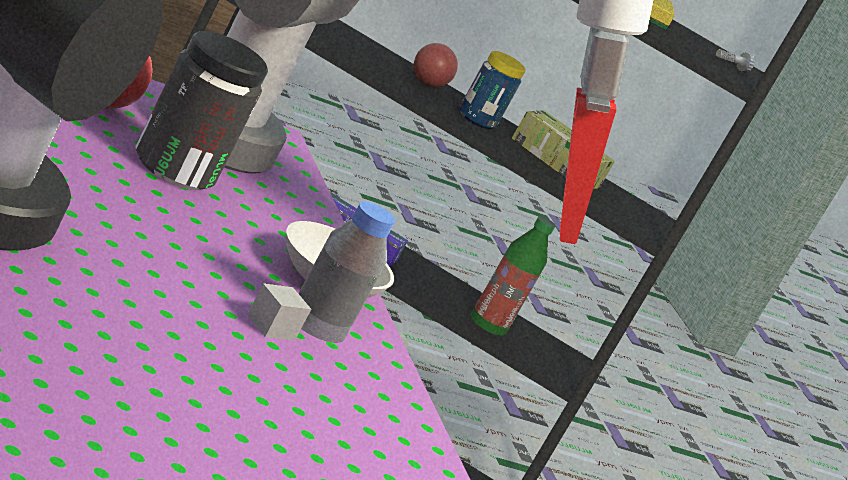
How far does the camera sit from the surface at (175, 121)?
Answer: 1.71 meters.
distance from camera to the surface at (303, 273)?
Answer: 1.67 meters.
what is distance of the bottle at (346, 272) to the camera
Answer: 1.59 meters.
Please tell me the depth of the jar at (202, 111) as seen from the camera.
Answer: 1.70 meters.
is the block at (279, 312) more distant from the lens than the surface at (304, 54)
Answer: No.
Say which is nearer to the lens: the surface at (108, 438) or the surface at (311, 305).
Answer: The surface at (108, 438).
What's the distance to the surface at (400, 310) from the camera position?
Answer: 3.86 meters.
